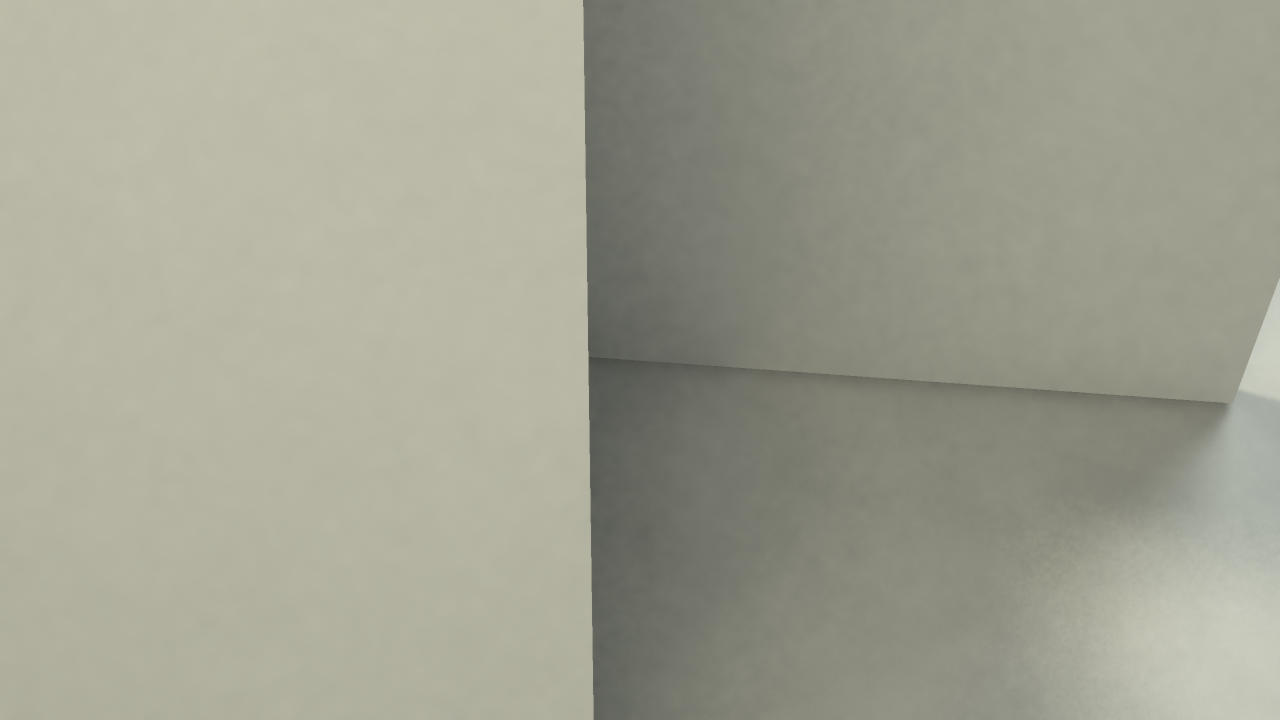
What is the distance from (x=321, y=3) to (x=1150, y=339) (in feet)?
1.97

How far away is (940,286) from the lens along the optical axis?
0.84m

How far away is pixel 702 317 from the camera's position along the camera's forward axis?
87.2cm

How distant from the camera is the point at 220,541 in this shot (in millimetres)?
461

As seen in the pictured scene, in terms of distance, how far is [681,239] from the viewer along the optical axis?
83.6 centimetres

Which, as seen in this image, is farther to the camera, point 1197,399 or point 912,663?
point 1197,399

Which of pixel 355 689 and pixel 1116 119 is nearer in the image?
pixel 355 689

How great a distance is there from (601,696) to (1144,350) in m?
0.31

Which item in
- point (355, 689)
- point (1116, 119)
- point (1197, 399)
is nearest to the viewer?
point (355, 689)

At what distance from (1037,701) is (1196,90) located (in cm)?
26.7

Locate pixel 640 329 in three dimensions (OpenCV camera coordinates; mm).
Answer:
(0, -15, 882)

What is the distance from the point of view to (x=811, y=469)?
0.85 m

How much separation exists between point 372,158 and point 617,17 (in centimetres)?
39.3

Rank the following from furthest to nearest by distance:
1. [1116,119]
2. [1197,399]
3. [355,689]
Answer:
[1197,399] → [1116,119] → [355,689]

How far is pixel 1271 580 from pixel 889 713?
19.4cm

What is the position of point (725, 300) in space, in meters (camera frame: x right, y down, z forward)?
(0.041, -0.029, 0.862)

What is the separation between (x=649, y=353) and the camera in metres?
0.89

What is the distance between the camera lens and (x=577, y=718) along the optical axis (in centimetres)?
53.0

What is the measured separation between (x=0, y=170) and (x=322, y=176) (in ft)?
0.21

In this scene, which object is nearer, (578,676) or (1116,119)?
(578,676)

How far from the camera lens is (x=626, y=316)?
2.874ft

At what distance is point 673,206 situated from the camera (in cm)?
82.2

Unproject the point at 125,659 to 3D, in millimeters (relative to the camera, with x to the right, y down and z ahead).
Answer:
(-143, 83, 497)
